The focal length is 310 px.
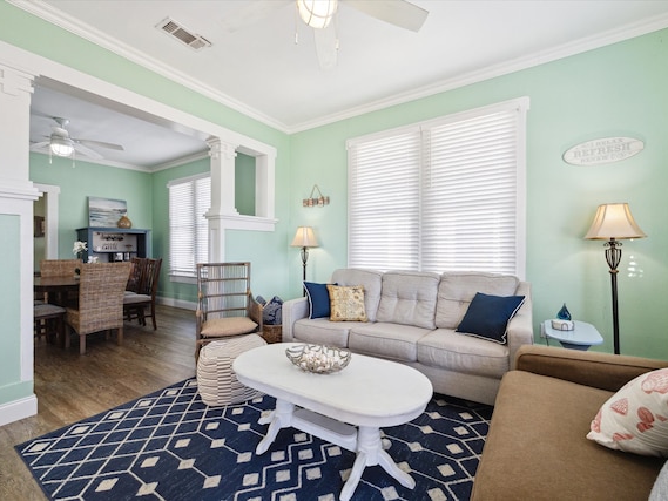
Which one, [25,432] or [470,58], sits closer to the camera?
[25,432]

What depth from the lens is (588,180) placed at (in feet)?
8.39

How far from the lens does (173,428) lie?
2046 millimetres

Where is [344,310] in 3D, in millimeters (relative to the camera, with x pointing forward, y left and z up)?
(3037, -109, -592)

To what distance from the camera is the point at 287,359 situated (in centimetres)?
197

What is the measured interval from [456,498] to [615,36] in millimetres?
3552

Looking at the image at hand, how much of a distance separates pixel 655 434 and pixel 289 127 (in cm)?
458

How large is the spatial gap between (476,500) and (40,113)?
5.73 m

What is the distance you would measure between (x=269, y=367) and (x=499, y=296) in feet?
6.38

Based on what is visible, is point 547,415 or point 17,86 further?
point 17,86

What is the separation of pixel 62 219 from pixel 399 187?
5.80m

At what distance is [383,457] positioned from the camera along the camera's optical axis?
1558mm

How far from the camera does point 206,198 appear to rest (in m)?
5.69

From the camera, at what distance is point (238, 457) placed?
5.77 ft

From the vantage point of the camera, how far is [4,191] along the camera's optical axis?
2.12 meters

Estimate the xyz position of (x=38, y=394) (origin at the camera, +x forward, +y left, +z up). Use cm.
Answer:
(252, 235, -115)

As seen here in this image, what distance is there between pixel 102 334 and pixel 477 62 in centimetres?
543

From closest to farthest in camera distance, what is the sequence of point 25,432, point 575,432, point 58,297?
point 575,432
point 25,432
point 58,297

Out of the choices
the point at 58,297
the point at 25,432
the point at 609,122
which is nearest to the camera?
the point at 25,432

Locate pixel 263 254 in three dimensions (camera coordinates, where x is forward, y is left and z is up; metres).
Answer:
(4.20, 0.95, -0.05)

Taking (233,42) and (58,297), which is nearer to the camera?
(233,42)

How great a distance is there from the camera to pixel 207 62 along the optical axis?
118 inches

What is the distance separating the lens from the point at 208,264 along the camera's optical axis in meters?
3.31
